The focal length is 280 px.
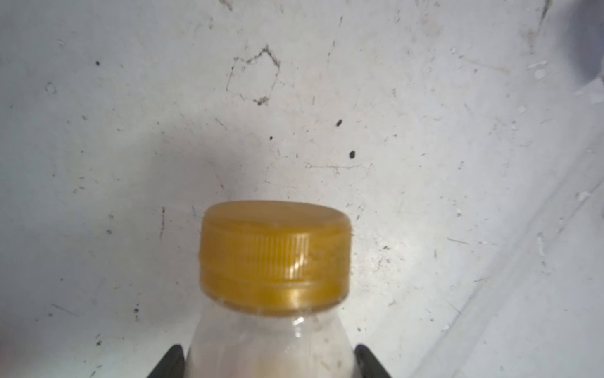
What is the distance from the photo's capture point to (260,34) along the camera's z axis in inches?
4.83

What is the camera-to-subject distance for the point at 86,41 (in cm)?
10.7

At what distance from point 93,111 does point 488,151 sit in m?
0.183

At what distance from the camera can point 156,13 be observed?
4.44 inches

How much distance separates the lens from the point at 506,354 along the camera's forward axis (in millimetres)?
159

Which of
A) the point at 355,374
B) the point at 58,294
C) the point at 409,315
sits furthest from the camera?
the point at 409,315

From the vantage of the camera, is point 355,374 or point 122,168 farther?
point 122,168

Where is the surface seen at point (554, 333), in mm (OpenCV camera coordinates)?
(136, 74, 165)

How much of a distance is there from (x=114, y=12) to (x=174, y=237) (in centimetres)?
9.0

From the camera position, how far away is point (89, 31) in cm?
10.7

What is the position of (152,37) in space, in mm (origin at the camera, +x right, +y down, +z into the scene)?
(-63, -59, 113)

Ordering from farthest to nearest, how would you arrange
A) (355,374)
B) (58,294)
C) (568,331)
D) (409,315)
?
1. (568,331)
2. (409,315)
3. (58,294)
4. (355,374)

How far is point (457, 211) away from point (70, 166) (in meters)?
0.179

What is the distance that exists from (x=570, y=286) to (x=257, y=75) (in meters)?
0.194

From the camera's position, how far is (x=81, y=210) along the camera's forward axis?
108 millimetres

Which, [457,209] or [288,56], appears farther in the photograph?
[457,209]

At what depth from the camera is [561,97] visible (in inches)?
6.21

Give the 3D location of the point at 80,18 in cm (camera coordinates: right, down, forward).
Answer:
(-9.0, -6.4, 10.6)

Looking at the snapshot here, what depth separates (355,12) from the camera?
0.132m

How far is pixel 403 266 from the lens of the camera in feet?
0.468

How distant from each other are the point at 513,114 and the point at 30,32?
0.219 m

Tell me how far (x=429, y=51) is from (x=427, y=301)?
11.3cm

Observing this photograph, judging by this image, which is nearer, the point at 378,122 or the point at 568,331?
the point at 378,122
